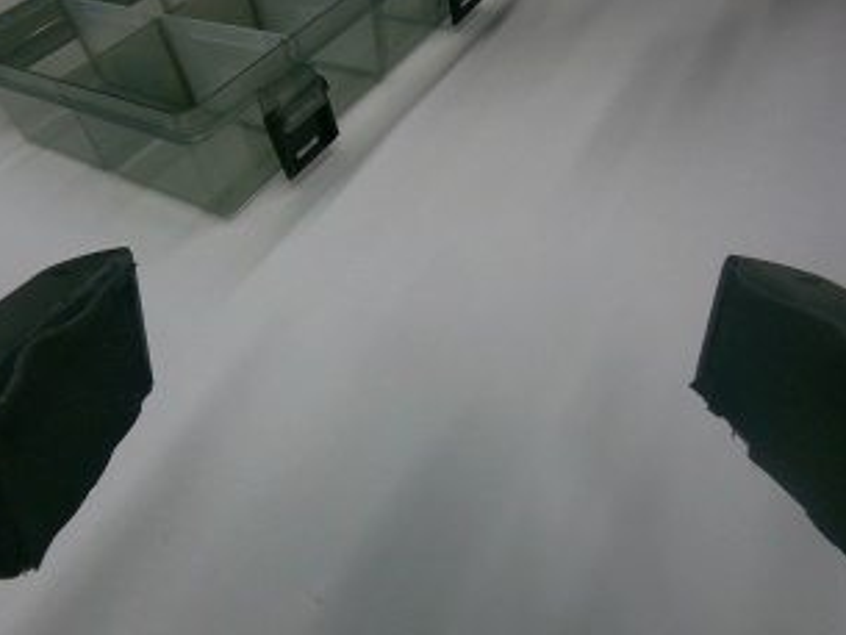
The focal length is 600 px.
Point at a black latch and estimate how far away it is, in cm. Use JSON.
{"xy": [295, 101], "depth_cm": 19.5}
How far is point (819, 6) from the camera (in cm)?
24.4
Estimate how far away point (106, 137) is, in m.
0.213
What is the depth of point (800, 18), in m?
0.240
